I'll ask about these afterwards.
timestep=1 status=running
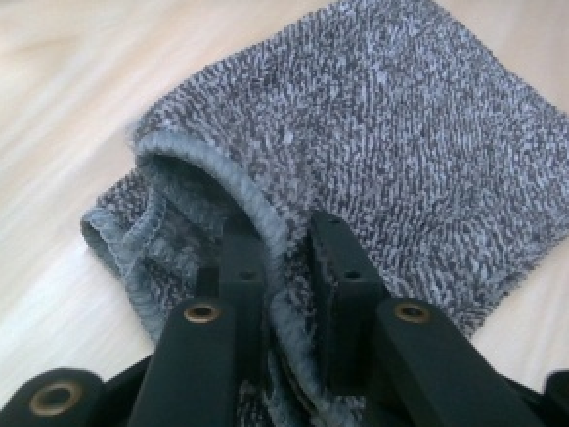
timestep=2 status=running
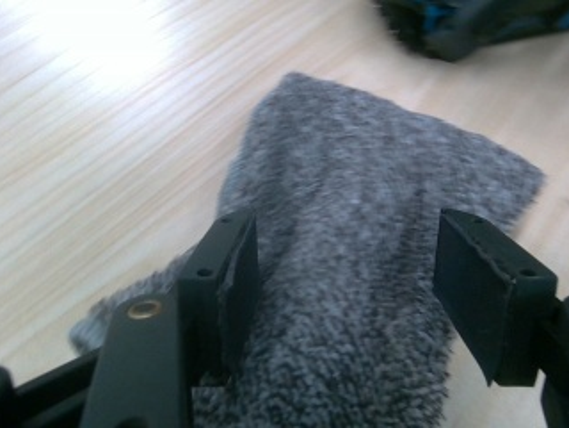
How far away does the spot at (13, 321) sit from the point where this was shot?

5.1 in

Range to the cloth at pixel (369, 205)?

4.8 in

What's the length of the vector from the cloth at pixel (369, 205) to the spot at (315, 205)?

0.7 in

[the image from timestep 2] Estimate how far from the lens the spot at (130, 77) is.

7.1 in

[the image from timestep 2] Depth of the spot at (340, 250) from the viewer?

4.3 in

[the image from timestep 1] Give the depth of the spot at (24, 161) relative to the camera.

4.4 in

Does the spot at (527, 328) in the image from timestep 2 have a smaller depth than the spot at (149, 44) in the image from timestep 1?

Yes

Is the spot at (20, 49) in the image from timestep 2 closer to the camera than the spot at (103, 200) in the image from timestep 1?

No

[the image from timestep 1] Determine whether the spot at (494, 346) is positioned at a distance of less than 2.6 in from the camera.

No

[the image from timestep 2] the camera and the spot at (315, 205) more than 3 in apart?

Yes

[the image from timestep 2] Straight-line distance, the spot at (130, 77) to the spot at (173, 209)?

2.9 in

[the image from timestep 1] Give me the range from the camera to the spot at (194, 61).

5.7 in

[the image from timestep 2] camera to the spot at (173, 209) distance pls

5.8 in

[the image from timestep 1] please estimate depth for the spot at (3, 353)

3.7 in

